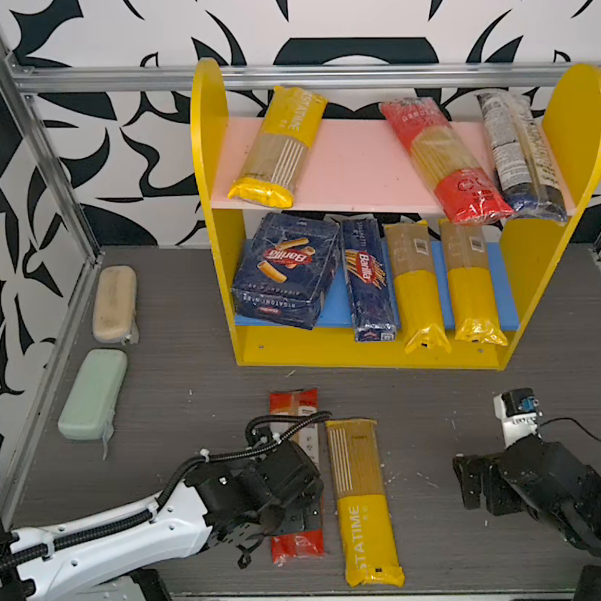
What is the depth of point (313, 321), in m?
0.90
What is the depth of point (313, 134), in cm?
82.1
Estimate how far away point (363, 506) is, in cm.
83.9
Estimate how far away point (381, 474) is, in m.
0.88
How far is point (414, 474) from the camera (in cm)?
90.0
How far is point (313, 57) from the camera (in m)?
0.95
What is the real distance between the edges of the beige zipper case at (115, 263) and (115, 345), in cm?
18.2
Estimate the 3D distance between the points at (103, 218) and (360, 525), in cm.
86.0
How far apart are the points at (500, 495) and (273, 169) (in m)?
0.49
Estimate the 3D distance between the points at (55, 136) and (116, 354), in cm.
44.7
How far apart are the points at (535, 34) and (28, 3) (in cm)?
83.3
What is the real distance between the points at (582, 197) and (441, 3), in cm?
41.2
